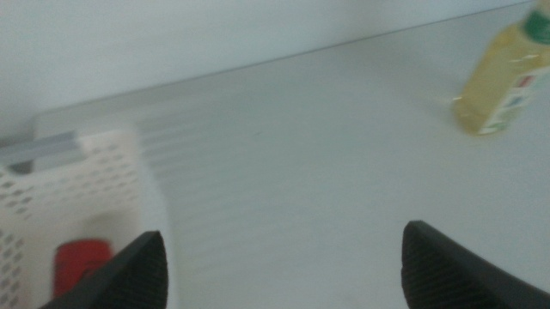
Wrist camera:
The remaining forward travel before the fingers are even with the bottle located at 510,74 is 29.6 centimetres.
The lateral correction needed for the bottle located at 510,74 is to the right.
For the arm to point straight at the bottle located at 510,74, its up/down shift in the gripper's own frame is 0.6 centimetres up.
